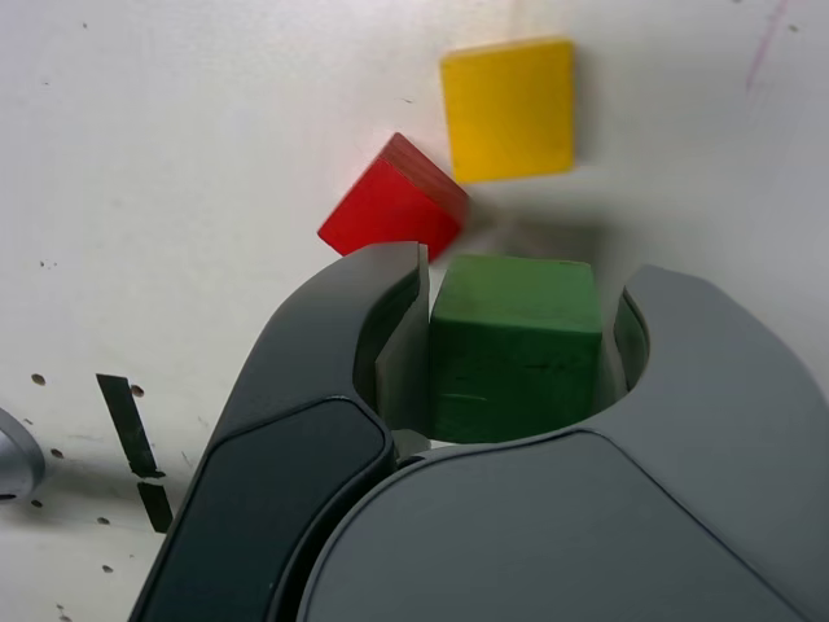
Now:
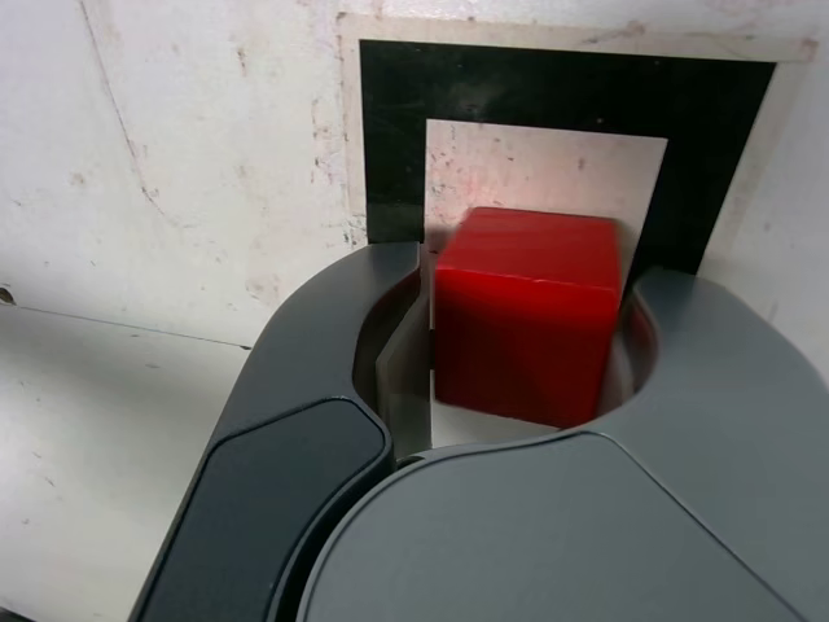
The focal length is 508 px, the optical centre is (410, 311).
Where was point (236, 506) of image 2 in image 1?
on the gripper
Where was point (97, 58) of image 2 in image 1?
hidden
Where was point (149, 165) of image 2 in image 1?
hidden
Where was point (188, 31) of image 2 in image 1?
hidden
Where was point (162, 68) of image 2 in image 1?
hidden
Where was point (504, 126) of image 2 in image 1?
hidden
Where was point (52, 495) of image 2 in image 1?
out of view
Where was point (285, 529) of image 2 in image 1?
on the gripper
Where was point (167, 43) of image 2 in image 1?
hidden
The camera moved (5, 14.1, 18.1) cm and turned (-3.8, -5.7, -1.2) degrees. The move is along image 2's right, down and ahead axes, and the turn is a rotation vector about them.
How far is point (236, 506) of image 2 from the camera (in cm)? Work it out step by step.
In image 1: it moves with the camera, so can't triangulate
Depth ~ 6.4 cm
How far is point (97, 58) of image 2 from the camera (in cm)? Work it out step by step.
In image 1: hidden, so can't triangulate
Depth ~ 14.4 cm
